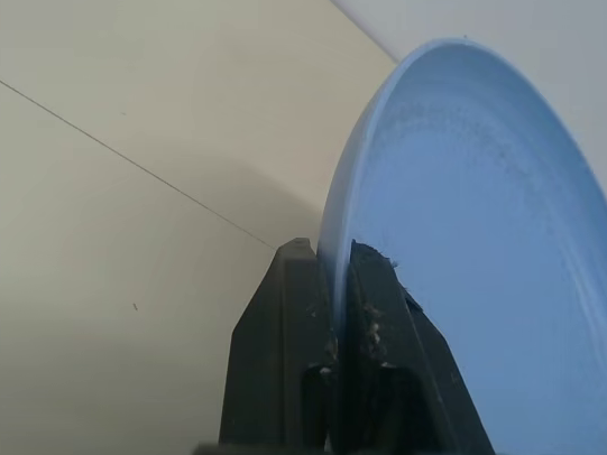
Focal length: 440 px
closest to cam between the spot at pixel (401, 322) and the spot at pixel (421, 111)? spot at pixel (401, 322)
I want to know how far the spot at pixel (431, 407) is from the spot at pixel (247, 66). (Unit: cm) Just the number. 32.6
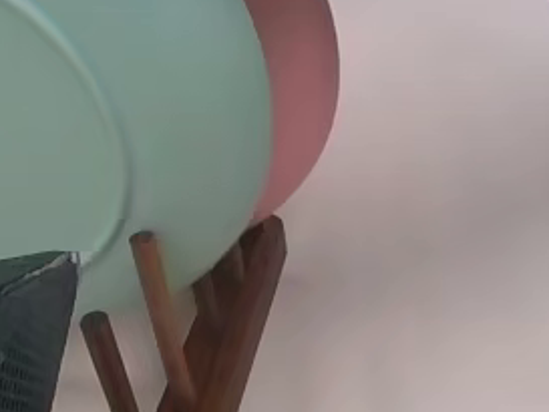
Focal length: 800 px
closest to cam between the spot at pixel (57, 81) and the spot at pixel (425, 364)? spot at pixel (57, 81)
I want to know how far the spot at pixel (425, 364) is from the spot at pixel (282, 406). (Unit: cm) Just the number. 5.6
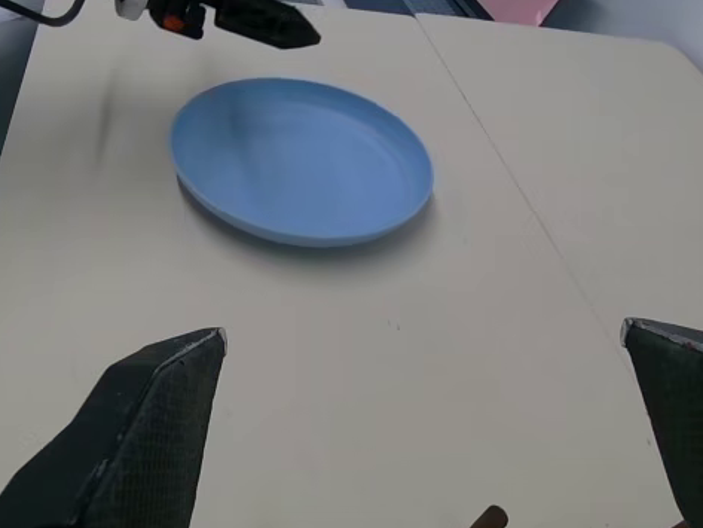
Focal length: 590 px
closest to cam between the spot at pixel (419, 161) and the spot at pixel (415, 81)? spot at pixel (419, 161)
I want to know how far the spot at pixel (419, 161) is from the spot at pixel (73, 322). (Unit: cm) Just the number. 27.0
